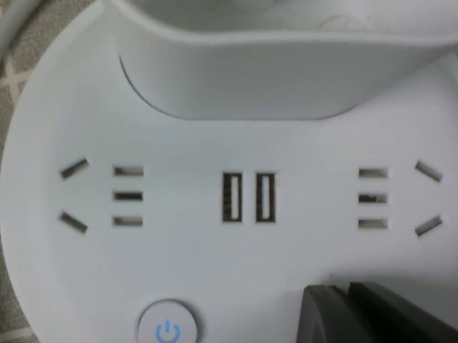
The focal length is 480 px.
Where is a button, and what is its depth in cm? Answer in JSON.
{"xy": [166, 330], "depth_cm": 11.7}
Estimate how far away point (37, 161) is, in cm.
12.2
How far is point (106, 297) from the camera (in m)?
0.120
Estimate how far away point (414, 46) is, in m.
0.068
